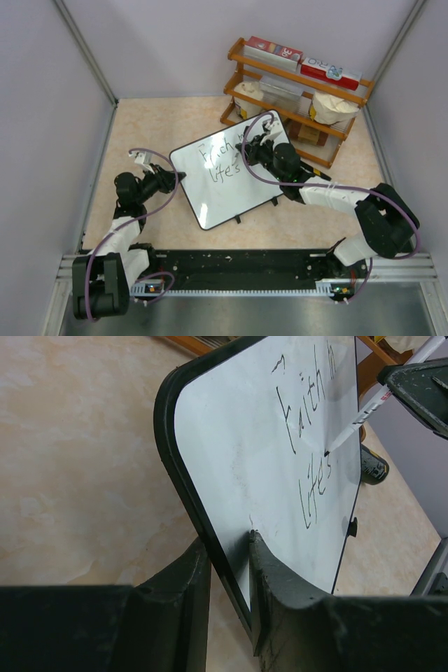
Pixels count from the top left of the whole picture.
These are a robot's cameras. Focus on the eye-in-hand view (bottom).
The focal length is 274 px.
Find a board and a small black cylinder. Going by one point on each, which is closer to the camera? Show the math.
Board: pixel (238, 441), depth ≈ 13.0 cm
Small black cylinder: pixel (373, 465), depth ≈ 51.5 cm
Compare the depths: 13.0 < 51.5
Closer to the camera: board
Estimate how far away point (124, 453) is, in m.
0.281
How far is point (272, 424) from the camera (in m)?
0.162
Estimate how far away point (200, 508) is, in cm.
10.6
